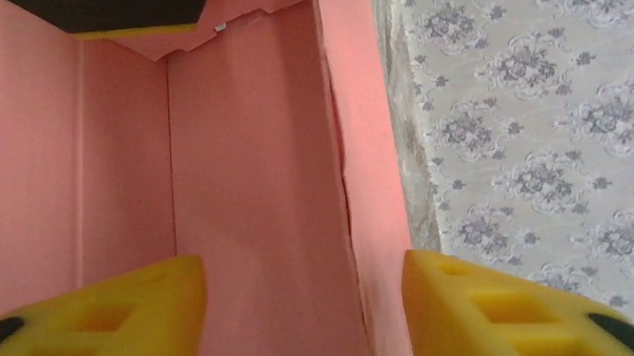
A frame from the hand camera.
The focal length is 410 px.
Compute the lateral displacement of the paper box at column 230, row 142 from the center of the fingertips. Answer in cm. Left: 2.7 centimeters
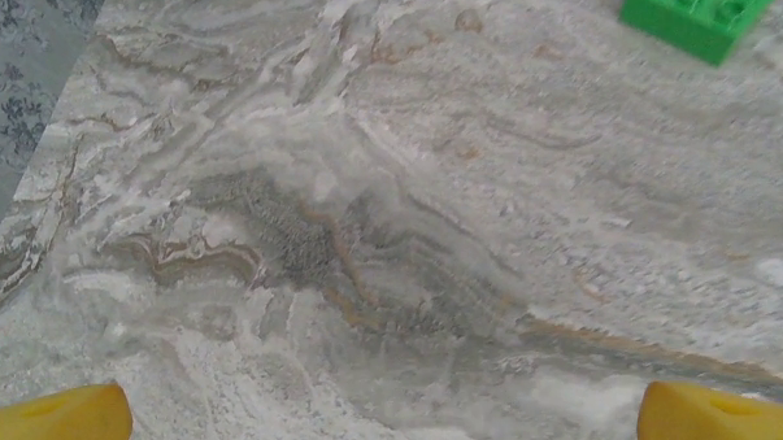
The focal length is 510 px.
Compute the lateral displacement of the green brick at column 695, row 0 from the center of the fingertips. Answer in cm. Right: 12.6 centimeters
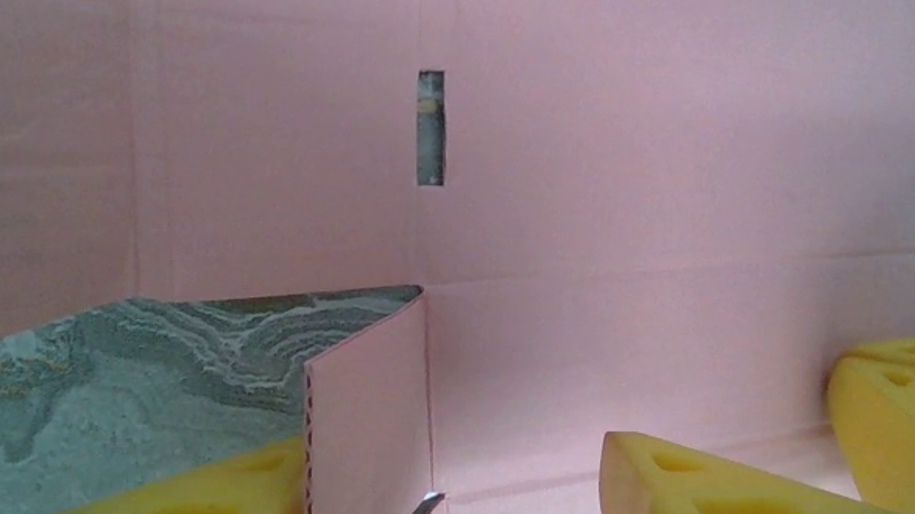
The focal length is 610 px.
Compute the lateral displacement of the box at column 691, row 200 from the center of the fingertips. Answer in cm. Right: 4.7 centimeters
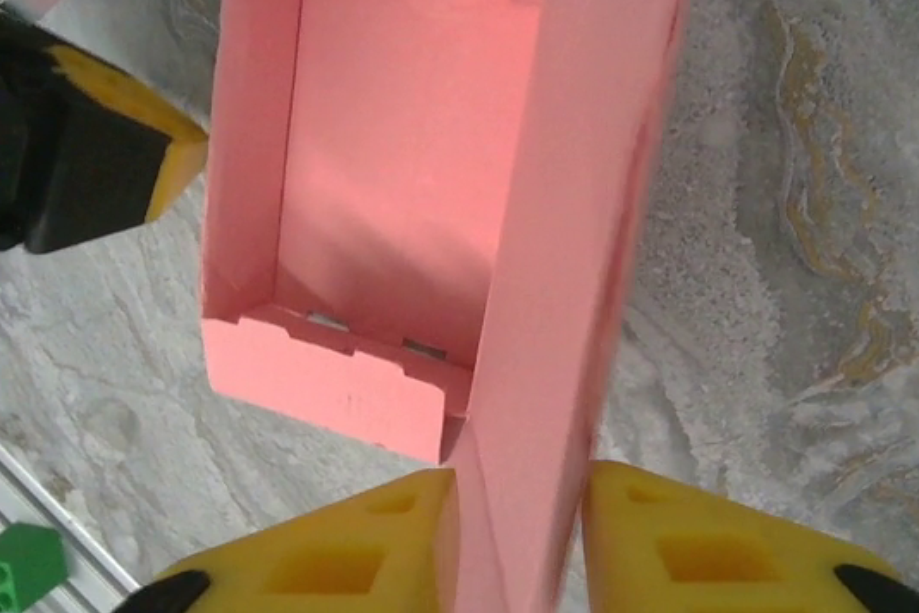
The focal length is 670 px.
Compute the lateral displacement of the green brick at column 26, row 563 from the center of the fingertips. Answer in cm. Left: 26.1 centimeters
